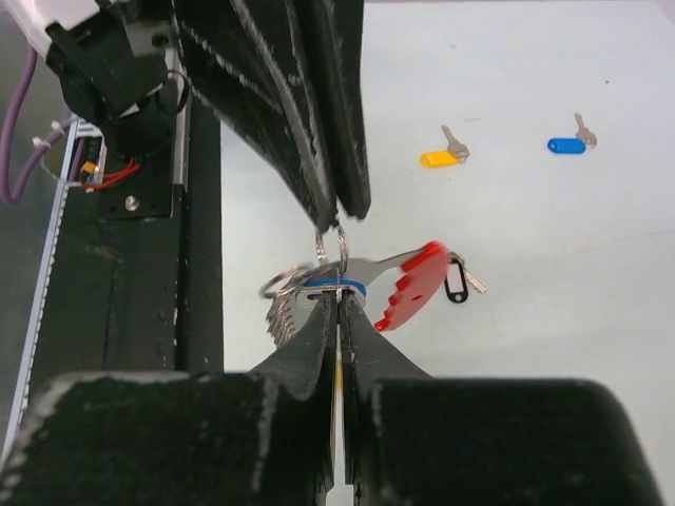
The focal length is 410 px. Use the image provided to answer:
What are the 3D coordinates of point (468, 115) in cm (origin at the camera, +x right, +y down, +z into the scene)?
(16.0, -17.8, 52.0)

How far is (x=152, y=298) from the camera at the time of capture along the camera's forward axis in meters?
0.382

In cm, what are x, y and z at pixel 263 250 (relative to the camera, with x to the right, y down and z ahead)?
(-8.0, -0.5, 41.8)

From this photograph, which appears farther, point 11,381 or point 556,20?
point 556,20

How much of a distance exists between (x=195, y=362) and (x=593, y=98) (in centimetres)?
58.8

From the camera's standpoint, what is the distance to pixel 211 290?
0.397 metres

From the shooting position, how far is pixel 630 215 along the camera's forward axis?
1.523 feet

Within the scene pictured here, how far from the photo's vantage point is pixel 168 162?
1.457 feet

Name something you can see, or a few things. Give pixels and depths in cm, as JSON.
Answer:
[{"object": "blue-tagged key", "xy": [567, 144], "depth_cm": 50.4}, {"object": "small black-rimmed oval tag", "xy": [456, 285], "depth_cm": 41.0}, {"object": "yellow-tagged key", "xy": [441, 157], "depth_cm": 48.4}]

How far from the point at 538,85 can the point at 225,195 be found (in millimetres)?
438

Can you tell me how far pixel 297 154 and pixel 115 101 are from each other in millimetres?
310

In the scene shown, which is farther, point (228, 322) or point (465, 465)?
point (228, 322)

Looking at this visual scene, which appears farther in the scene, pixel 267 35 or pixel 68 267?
pixel 68 267

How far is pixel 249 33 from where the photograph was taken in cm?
11.4

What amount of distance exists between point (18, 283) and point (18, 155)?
0.162 meters

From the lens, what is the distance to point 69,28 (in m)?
0.318

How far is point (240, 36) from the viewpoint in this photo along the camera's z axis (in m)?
0.118

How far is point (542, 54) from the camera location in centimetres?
58.3
